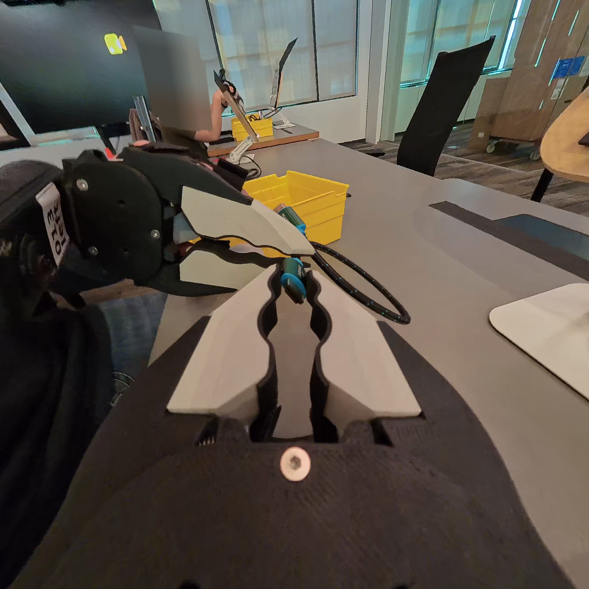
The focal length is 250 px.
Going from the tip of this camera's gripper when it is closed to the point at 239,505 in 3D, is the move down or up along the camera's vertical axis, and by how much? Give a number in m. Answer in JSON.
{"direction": "down", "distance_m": 0.052}

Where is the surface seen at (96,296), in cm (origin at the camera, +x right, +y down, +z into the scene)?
(-133.6, 1.3, 167.0)

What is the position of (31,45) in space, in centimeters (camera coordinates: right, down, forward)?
(-250.6, -237.2, 235.2)

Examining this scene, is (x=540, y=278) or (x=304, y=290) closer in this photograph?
(x=304, y=290)

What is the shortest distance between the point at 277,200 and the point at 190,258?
18.28 inches

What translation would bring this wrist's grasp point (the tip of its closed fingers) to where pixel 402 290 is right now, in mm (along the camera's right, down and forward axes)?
(156, 9, 204)

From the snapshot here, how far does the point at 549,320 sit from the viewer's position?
281 mm

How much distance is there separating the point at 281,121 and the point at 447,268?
254.3 cm

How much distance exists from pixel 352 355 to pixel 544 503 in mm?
215

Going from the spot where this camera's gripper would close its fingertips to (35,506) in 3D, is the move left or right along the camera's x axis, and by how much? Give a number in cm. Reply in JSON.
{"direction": "left", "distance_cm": 20.1}

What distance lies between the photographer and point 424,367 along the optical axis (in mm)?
76

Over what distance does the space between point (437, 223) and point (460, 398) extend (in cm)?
53.0

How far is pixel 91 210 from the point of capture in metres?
0.15

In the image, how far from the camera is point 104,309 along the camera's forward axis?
38.8 centimetres

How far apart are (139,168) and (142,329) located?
29.9cm

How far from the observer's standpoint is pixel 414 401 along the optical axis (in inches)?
2.59

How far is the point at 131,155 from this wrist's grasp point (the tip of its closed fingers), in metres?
0.11

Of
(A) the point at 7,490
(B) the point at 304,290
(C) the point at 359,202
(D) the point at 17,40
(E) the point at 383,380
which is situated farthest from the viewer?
(D) the point at 17,40

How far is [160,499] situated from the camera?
0.04 meters

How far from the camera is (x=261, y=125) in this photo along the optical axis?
5.607ft

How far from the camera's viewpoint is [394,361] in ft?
0.25

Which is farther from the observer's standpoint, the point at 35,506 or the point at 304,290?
the point at 35,506

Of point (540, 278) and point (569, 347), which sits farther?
point (540, 278)

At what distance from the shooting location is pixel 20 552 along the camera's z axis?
182 millimetres

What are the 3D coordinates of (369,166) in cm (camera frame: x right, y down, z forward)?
(27.9, -47.7, 92.3)

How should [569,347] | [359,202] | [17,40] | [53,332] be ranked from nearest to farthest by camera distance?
1. [569,347]
2. [53,332]
3. [359,202]
4. [17,40]

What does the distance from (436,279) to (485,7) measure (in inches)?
262.95
